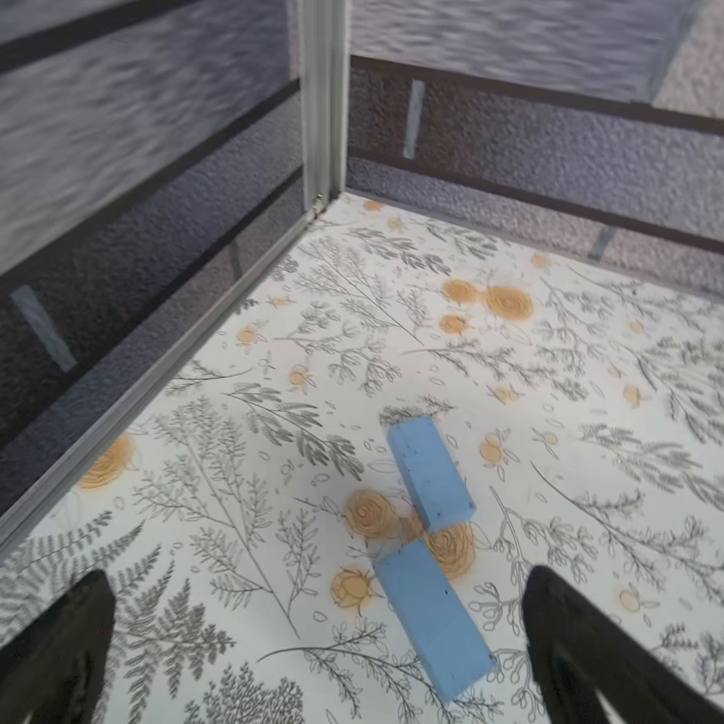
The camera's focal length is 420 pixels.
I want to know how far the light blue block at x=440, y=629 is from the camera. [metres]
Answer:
Depth: 0.20 metres.
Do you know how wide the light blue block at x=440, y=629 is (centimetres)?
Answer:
3 centimetres wide.
